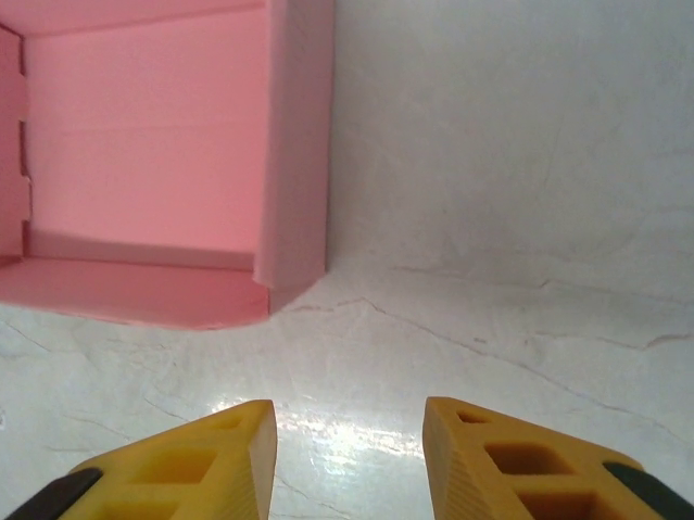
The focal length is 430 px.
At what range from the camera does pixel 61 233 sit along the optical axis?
0.190m

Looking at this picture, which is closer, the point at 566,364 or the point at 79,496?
the point at 79,496

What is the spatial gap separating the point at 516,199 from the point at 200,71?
0.127 meters

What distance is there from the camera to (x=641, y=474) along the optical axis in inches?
2.38

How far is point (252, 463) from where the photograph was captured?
7.4 centimetres

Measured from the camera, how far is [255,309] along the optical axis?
0.420ft

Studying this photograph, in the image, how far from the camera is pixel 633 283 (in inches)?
5.11

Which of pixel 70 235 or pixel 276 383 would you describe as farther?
pixel 70 235

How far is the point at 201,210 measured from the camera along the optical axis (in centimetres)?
16.9

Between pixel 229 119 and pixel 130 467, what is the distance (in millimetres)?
131

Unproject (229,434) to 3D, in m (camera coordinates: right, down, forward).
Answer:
(-0.021, 0.031, 0.074)

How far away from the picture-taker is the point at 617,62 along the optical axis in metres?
0.127

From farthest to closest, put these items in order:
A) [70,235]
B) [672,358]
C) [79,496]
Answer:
[70,235] → [672,358] → [79,496]

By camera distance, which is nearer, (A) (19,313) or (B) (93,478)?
(B) (93,478)

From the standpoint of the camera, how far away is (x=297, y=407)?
16.5 centimetres

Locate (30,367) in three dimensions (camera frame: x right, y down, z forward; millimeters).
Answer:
(-155, 53, 205)

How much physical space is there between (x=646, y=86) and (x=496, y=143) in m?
0.044

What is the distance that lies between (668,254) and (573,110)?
0.169 feet

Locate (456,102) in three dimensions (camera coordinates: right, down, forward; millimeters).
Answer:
(36, -52, 141)

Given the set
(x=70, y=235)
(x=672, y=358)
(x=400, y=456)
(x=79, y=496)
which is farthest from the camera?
(x=70, y=235)

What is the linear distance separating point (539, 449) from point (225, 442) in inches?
2.06

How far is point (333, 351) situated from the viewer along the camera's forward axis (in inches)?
6.27

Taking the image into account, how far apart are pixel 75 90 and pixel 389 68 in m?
0.138
